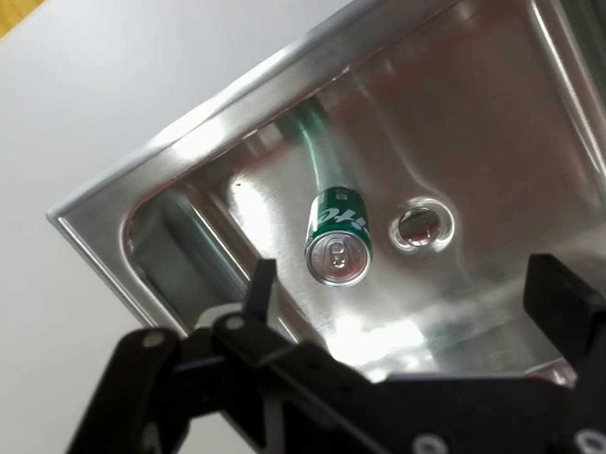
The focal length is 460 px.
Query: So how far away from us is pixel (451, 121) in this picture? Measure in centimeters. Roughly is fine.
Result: 42 centimeters.
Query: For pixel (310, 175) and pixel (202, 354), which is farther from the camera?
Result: Pixel (310, 175).
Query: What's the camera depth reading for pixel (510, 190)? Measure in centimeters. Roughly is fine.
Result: 44 centimeters.
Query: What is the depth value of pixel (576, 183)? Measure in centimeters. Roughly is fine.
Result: 43 centimeters.
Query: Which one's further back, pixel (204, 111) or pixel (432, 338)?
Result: Pixel (432, 338).
